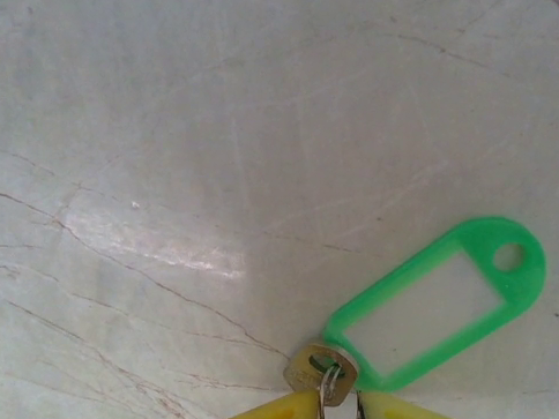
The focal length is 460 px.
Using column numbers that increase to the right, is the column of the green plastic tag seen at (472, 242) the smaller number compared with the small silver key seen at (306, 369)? no
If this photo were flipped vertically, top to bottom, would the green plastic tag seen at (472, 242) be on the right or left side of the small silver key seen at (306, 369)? right
